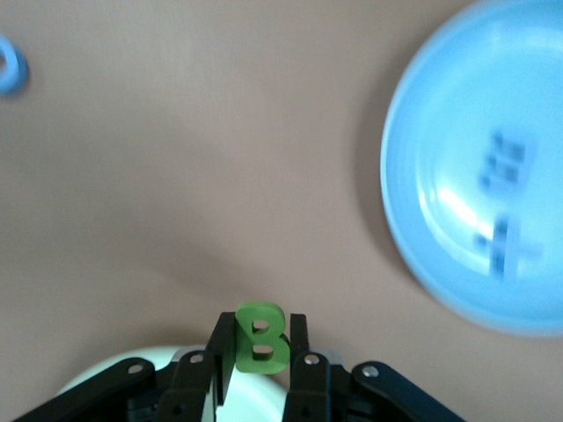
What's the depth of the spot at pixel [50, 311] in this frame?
23.1 cm
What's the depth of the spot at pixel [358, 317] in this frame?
23.1 cm
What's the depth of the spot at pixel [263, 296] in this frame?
23.1 cm
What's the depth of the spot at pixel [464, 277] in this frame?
22.2 cm
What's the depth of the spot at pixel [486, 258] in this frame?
22.2 cm
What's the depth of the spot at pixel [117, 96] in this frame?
22.3 cm
